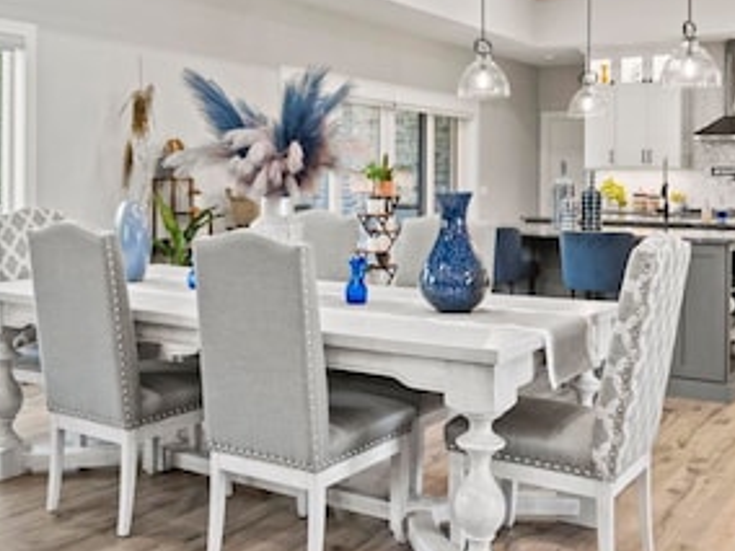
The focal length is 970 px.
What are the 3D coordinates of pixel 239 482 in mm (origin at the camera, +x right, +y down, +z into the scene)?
(-469, 750, 3658)

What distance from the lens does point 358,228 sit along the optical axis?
4.46 metres

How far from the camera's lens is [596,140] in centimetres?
977

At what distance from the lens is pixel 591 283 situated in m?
4.95

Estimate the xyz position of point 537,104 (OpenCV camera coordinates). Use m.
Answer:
(1.93, -1.95, 10.95)

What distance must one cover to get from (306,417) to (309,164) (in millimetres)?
995

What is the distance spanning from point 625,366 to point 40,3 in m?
4.19

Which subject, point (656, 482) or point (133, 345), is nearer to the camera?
point (133, 345)

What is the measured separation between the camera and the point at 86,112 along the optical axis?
5.77 m

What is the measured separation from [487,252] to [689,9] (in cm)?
349

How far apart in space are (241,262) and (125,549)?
3.44 ft

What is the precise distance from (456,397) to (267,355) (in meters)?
0.53

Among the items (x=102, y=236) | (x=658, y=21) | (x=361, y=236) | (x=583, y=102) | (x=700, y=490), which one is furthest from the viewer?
(x=658, y=21)

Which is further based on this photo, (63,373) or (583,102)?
(583,102)

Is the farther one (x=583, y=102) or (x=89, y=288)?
(x=583, y=102)

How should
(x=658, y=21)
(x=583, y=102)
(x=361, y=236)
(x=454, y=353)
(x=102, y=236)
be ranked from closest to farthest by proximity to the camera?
(x=454, y=353)
(x=102, y=236)
(x=361, y=236)
(x=583, y=102)
(x=658, y=21)

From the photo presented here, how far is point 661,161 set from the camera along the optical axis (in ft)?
31.1

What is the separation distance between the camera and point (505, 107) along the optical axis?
10359 mm

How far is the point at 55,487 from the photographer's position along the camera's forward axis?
3395mm

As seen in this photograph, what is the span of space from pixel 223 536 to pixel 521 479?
101cm

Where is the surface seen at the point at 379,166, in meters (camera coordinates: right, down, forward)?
(0.10, -0.90, 7.93)

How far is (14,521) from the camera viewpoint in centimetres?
331

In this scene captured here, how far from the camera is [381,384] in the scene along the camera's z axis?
11.5 feet
